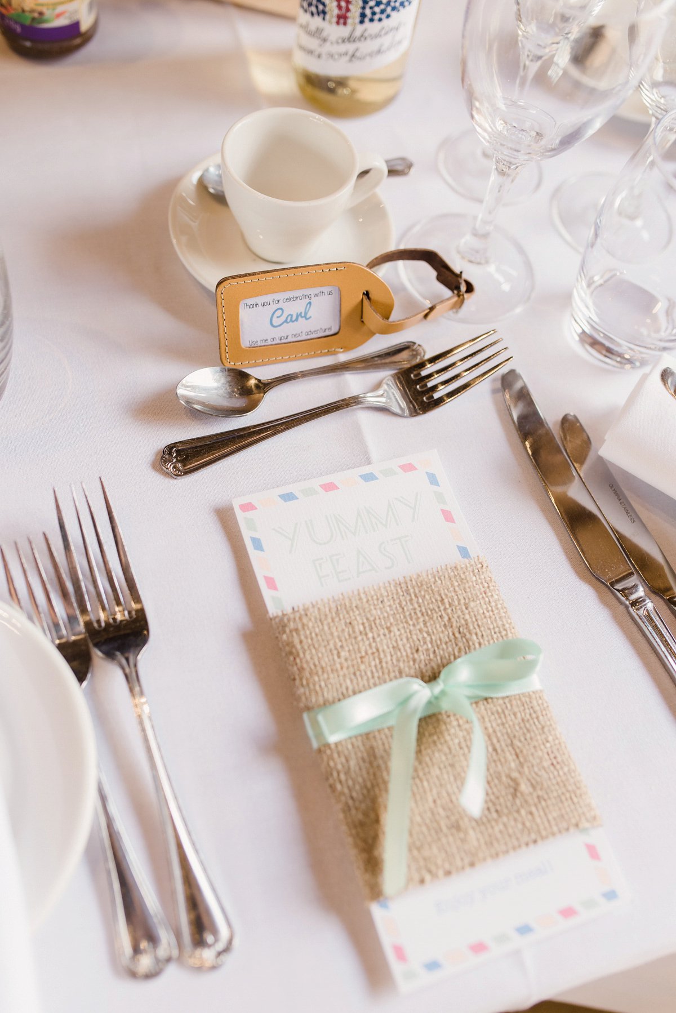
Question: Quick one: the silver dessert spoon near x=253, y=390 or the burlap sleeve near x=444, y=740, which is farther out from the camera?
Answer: silver dessert spoon

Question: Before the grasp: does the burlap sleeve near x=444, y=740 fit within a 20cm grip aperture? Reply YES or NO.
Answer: YES.

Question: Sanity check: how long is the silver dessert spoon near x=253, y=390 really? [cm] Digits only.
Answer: 11.8

